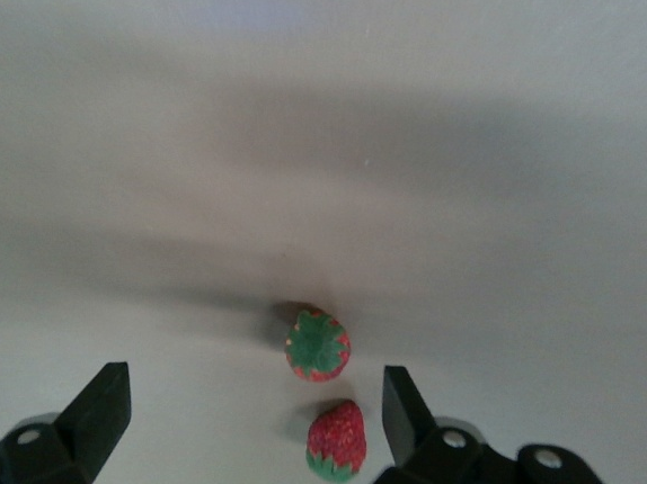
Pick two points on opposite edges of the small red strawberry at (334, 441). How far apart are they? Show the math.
Real span ≈ 3.1 cm
Endpoints: (308, 441), (365, 441)
Span in pixels = 365 - 308 = 57 px
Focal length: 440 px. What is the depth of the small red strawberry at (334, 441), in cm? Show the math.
Distance = focal length × real span / span in pixels = 440 × 3.1 / 57 = 23.9 cm
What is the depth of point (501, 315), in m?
0.219
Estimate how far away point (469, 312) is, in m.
0.218
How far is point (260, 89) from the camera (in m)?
0.175
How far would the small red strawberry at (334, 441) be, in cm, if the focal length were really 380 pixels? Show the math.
Distance = focal length × real span / span in pixels = 380 × 3.1 / 57 = 20.7 cm
